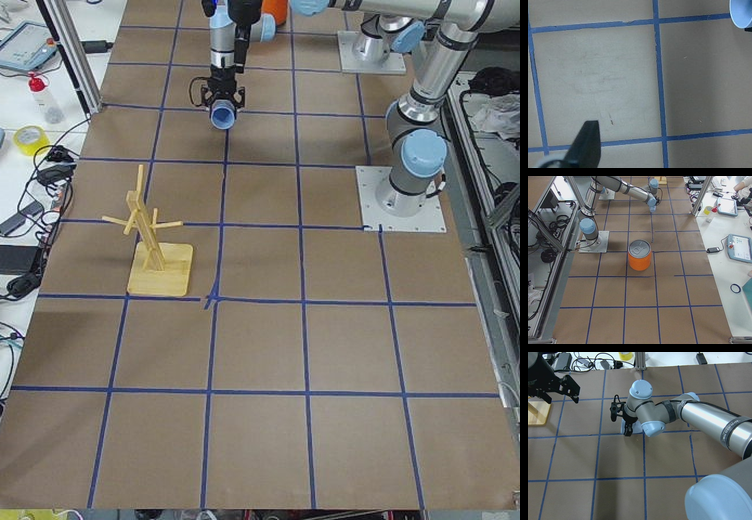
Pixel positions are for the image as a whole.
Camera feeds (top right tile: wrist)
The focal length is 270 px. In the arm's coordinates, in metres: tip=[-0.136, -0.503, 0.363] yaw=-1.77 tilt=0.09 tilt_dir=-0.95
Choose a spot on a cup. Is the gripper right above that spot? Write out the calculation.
Cup: pixel (744, 5)
Going straight down, the gripper lands at: (660, 53)
Offset right in the picture ~ 0.136 m
Offset up in the picture ~ 0.086 m
Picture right, in the arm's axes = (cos(yaw), sin(yaw)) = (cos(-1.77), sin(-1.77)) = (-0.198, -0.980)
Picture up, in the arm's axes = (-sin(yaw), cos(yaw)) = (0.980, -0.198)
Move = offset right * picture right + offset up * picture up = 0.136 * (-0.198, -0.980) + 0.086 * (0.980, -0.198) = (0.057, -0.150) m
Goal = tip + move = (-0.136, -0.503) + (0.057, -0.150) = (-0.079, -0.653) m
Length of the move = sqrt(0.057**2 + (-0.150)**2) = 0.160 m
Lined up (within 0.02 m)? 0.160 >= 0.02, so no
